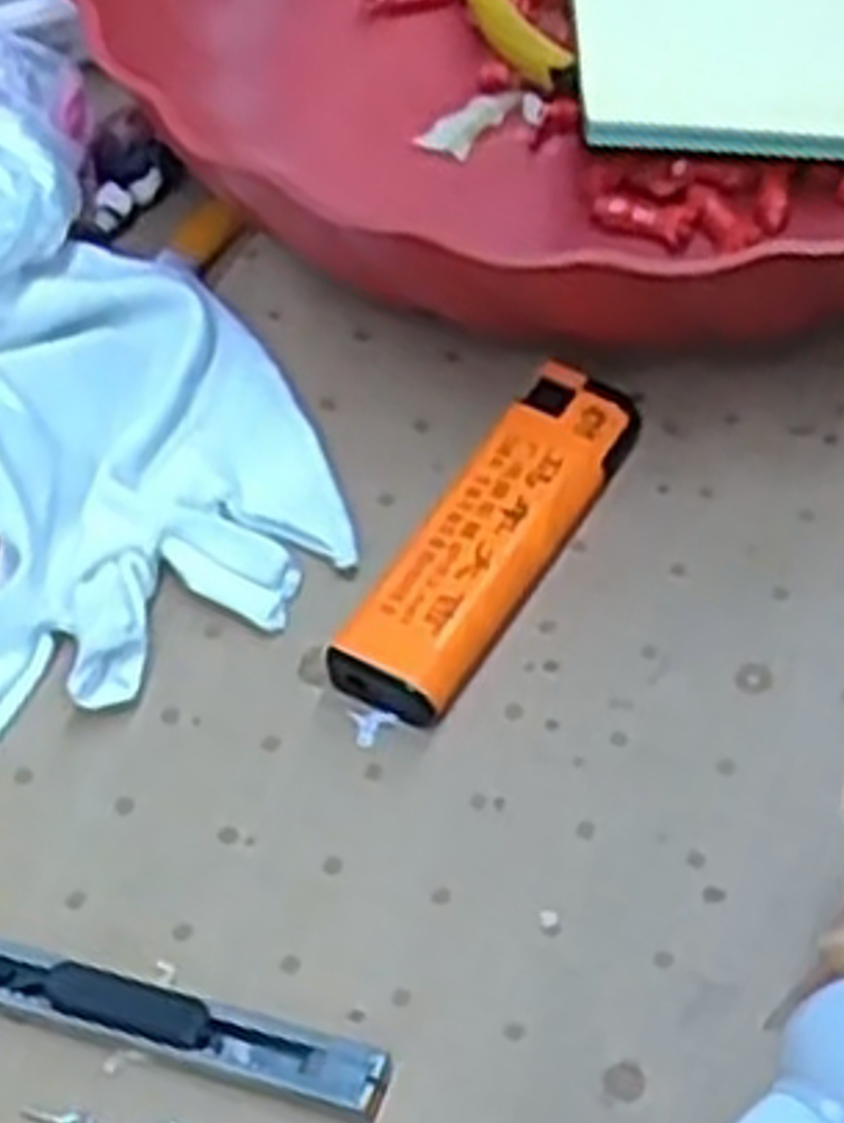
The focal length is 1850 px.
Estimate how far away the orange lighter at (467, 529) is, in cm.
34.9
